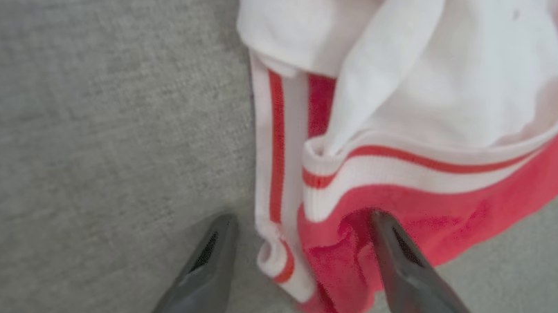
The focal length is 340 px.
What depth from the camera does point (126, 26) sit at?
0.338 feet

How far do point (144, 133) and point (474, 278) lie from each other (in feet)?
0.47

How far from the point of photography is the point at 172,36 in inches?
4.19

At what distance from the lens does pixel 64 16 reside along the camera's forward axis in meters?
0.10

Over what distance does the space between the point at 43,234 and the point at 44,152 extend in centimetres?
2.2

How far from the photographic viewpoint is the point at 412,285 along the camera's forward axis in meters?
0.07

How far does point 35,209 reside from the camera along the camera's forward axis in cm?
9.4

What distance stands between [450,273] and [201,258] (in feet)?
0.35

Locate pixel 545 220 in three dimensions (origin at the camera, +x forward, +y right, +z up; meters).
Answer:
(0.157, 0.132, -0.031)

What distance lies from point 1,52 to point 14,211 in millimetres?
42

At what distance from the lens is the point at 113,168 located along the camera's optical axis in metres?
0.10

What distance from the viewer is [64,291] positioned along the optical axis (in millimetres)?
95

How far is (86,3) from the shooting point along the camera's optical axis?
0.331 ft

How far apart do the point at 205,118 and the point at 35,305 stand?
6.8cm

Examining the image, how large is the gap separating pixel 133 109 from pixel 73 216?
3.4cm

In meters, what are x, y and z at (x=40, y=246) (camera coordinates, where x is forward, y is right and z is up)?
(0.094, -0.063, -0.024)

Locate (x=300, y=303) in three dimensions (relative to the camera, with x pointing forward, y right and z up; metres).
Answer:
(0.112, 0.007, -0.049)

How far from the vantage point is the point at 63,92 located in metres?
0.10
